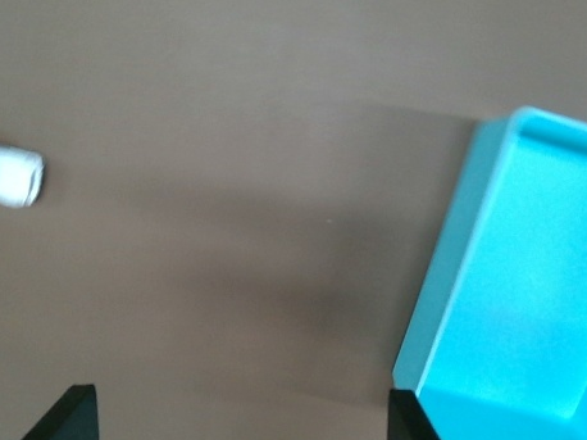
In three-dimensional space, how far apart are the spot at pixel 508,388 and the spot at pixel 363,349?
About 173 mm
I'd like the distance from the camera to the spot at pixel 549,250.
About 539 mm
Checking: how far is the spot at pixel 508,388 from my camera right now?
About 570 mm
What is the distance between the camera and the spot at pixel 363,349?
About 560 mm
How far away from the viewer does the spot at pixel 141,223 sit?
About 529 mm
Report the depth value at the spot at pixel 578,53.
About 500 mm
